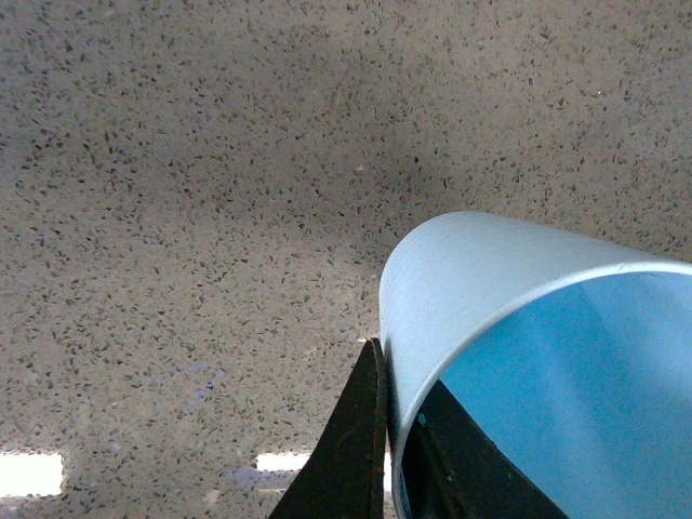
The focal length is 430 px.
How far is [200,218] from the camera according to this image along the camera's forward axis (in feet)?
0.608

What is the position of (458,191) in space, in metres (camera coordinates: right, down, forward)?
(0.052, -0.034, 0.200)

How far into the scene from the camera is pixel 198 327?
18.7 centimetres

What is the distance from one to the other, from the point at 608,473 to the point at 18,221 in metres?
0.226

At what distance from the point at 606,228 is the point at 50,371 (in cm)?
26.2

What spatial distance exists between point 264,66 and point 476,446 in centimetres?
17.5

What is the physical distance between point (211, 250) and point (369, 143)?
8.4 cm

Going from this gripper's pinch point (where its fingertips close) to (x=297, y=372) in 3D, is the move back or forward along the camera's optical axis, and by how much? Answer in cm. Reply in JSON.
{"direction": "forward", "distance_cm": 9.1}

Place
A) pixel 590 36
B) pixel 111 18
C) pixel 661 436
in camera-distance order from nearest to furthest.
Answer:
pixel 661 436 < pixel 111 18 < pixel 590 36

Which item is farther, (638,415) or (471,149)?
(471,149)

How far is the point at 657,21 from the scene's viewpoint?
0.688 feet

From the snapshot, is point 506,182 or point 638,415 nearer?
point 638,415

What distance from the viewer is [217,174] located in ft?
0.609

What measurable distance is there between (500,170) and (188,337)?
161mm

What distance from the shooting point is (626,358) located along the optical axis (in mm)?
123

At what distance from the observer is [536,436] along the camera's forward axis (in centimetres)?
13.1

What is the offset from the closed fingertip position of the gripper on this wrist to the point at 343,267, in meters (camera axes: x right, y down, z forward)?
(-0.010, -0.020, 0.092)

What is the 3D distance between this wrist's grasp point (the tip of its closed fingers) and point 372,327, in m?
0.095

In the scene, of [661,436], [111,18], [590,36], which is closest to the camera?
[661,436]

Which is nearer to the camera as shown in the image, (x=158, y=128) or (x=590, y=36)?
(x=158, y=128)

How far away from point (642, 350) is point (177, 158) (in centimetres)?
18.1

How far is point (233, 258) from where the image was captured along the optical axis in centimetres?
18.8

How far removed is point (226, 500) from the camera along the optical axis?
0.629 feet

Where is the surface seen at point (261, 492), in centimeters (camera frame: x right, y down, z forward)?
(-3.8, 10.2, 19.3)

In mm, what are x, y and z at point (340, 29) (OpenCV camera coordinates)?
(-2, -105, 190)

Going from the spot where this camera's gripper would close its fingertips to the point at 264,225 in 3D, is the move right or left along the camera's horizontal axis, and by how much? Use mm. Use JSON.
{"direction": "left", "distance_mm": 44}

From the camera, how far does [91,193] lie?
17.9cm
